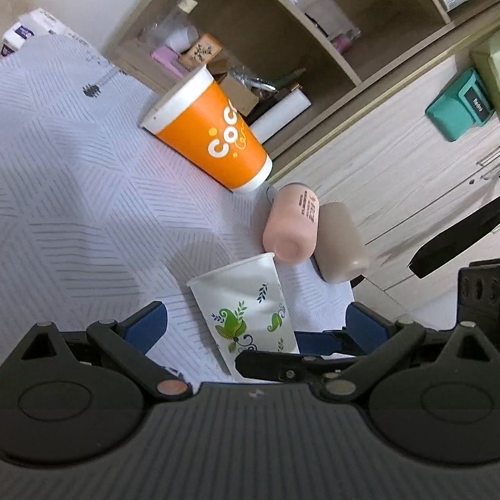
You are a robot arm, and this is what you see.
If someone said the orange cup at (194, 119) is to the right of the pink bottle at (290, 233) in this photo, would they be wrong?
[A] no [B] yes
=> [B]
If I put my fingers on the left side of the orange cup at (194, 119), from the camera's view, are they between the orange cup at (194, 119) and the tan bottle at (341, 255)?
[A] yes [B] no
=> [B]
Which wording, farther from or closer to, turns 'the leaf-print paper cup at (239, 297) is ___ the lens than the tan bottle at (341, 255)' into an incorrect statement?
[A] farther from [B] closer to
=> [A]
If the two objects were actually the same size, which would look bigger in the image, the orange cup at (194, 119) or the tan bottle at (341, 255)?
[A] the orange cup [B] the tan bottle
=> [A]
Suppose the robot spins its wrist half a turn around the camera's viewing axis. Would the leaf-print paper cup at (239, 297) then appear right or left of the tan bottle at (341, 255)?
[A] left [B] right
=> [B]
